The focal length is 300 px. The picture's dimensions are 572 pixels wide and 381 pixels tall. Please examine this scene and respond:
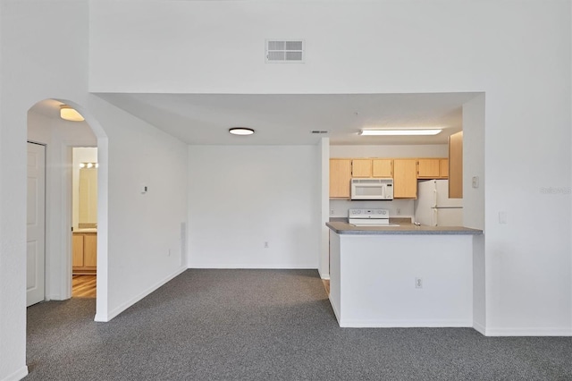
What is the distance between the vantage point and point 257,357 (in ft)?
8.21

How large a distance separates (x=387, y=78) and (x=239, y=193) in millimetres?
3591

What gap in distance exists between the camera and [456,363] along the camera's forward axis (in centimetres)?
242

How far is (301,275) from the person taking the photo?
5184 mm

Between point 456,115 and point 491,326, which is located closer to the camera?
point 491,326

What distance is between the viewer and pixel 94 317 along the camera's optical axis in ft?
10.9

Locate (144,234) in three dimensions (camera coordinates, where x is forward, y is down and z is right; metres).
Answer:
(4.04, 0.59, -1.90)

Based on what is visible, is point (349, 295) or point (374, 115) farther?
point (374, 115)

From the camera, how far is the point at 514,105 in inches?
114

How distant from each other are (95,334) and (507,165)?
4.30 m

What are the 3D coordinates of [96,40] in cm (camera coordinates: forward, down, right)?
(292, -145, -184)

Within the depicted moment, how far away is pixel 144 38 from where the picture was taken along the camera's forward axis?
2914 millimetres

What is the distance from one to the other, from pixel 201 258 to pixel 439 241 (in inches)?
165

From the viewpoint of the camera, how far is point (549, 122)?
2.89 m

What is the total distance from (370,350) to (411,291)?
83 cm

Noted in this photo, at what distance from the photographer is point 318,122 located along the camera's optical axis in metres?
4.02

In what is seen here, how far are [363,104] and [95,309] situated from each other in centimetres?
397

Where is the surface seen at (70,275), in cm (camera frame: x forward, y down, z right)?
(408, 116, -292)

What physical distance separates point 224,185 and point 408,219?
12.2 feet

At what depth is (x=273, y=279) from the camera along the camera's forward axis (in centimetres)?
490
